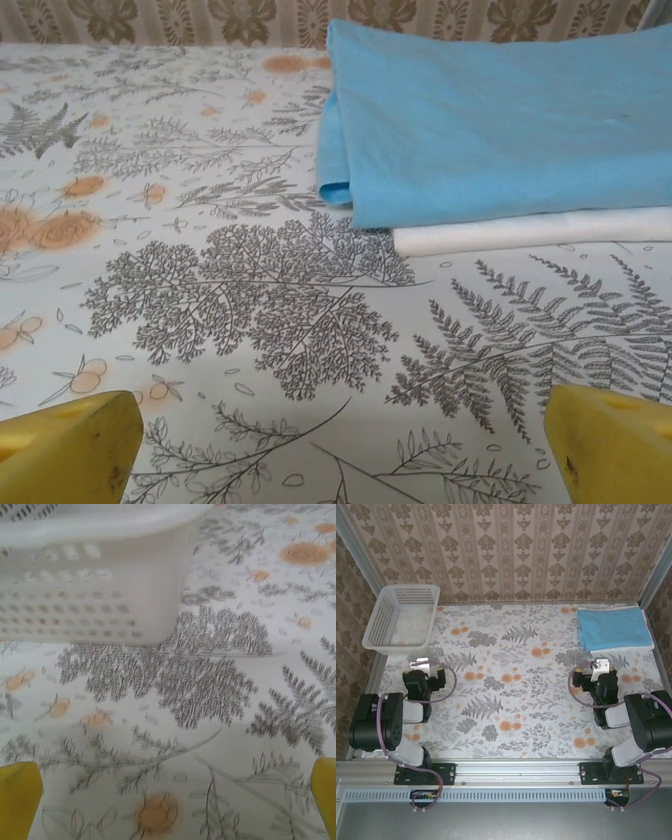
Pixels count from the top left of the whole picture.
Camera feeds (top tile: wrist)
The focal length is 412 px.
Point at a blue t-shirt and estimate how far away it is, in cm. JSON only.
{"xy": [494, 115], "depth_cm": 23.4}
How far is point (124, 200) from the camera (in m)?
0.237
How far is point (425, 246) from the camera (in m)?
0.202
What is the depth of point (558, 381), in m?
0.163
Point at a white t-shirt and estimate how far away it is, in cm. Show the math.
Pixel: (537, 231)
Opposite edges: (531, 216), (533, 245)
Apparent span = √((533 − 531)² + (245 − 216)²) = 29 px
Actual span ≈ 1.5 cm
Distance from the camera = focal length × actual span / apparent span = 412 × 1.5 / 29 = 21.3 cm
